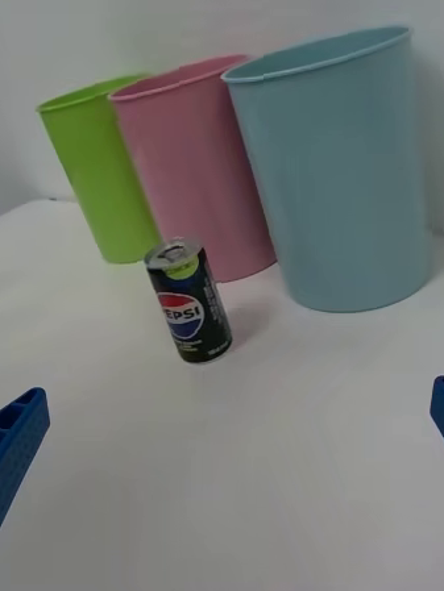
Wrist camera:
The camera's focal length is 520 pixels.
how far the point at <34, 510> from the point at <17, 17>
A. 1105 mm
B. 774 mm
B
Based on this photo, what's the distance between the point at <424, 386> and the point at <3, 445>?
A. 325 mm
B. 150 mm
A
please estimate depth for the point at <156, 349>
A. 512 mm
B. 1332 mm
C. 318 mm
D. 826 mm
A
Guess how far the point at <34, 510> is from the lens.
A. 380 mm
B. 2420 mm
C. 1306 mm
D. 705 mm
A
What's the distance to the point at <170, 111> from the camera position?
A. 131 mm
B. 933 mm
C. 485 mm
D. 252 mm
C
What's the distance from my viewpoint to the point at <424, 386>?
A. 375 mm
B. 203 mm
C. 1275 mm
D. 691 mm
A
